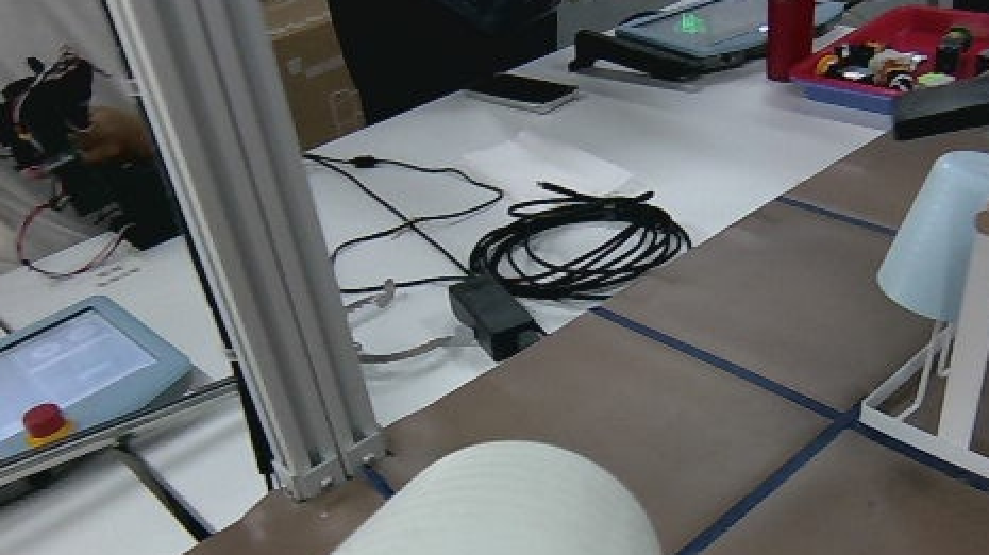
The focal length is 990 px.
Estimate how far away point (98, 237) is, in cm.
115.9
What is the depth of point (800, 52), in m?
1.31
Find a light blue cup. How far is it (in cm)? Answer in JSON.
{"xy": [922, 273], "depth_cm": 58.6}
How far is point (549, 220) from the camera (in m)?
1.06
